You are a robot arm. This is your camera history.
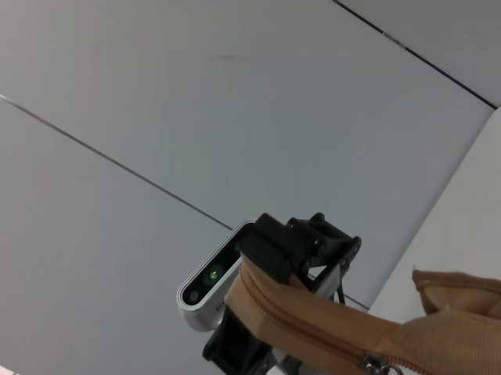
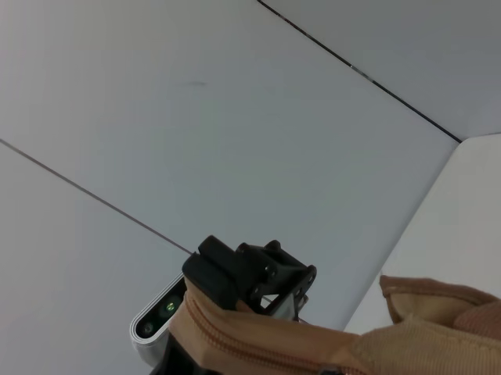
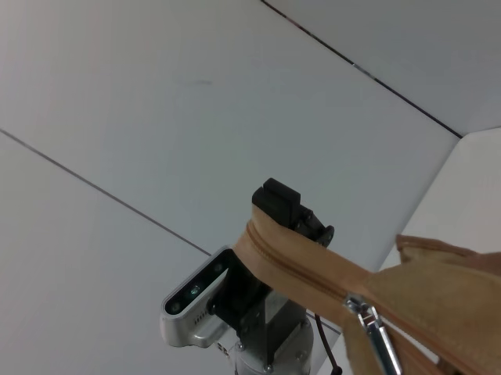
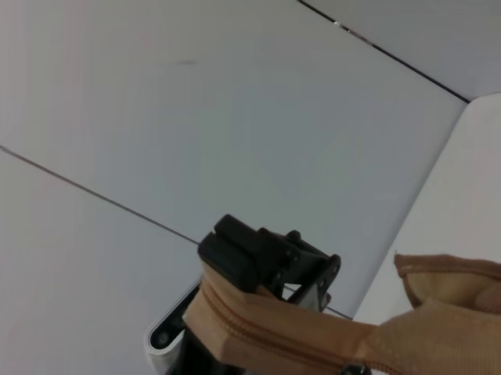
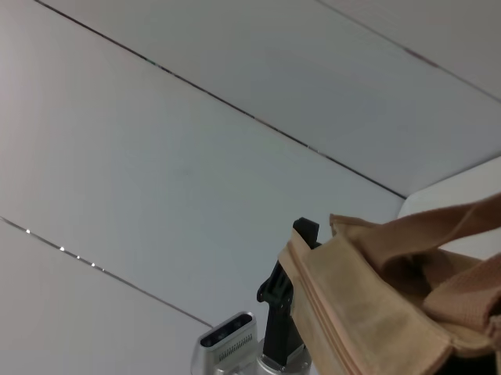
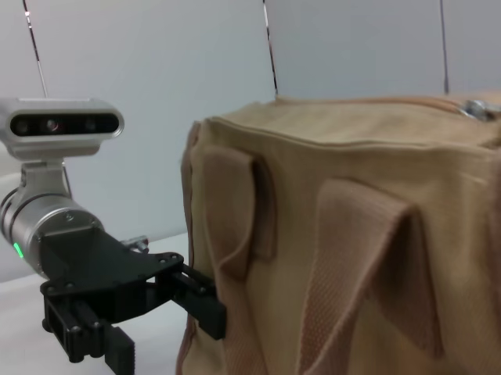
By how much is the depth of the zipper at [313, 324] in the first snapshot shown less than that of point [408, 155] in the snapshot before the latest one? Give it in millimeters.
642 mm
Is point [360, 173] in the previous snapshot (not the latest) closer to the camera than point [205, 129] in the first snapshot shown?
No
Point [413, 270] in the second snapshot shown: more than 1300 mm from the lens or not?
No
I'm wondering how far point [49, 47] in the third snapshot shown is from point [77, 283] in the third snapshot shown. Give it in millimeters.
Roughly 388 mm
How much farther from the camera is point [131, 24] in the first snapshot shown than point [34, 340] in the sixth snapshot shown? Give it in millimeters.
221 mm
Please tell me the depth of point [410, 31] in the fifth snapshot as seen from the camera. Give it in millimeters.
Roughly 610 mm
